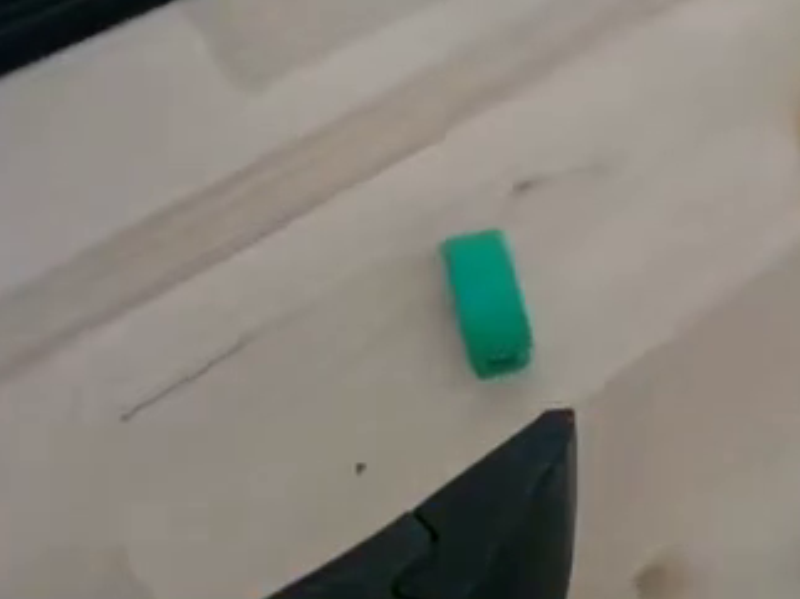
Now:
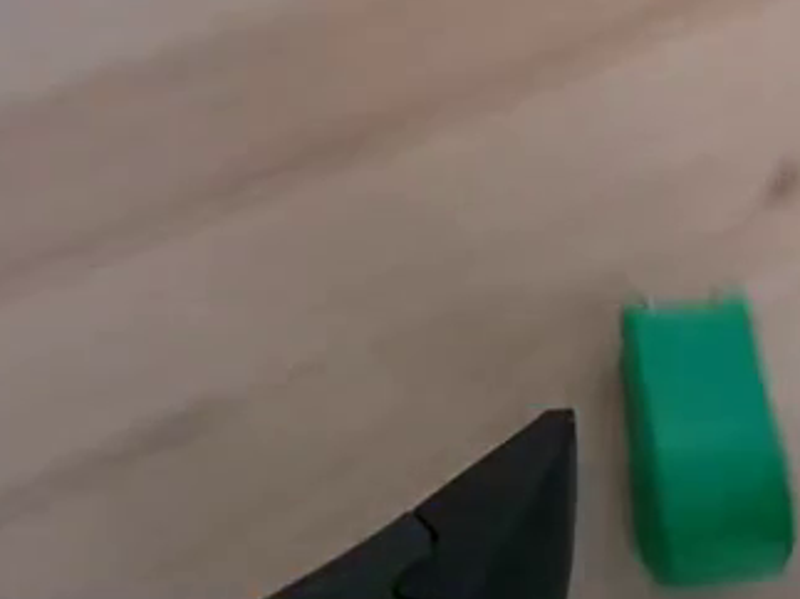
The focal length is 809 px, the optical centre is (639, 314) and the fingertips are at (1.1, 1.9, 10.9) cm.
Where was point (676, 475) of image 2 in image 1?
[473, 328]
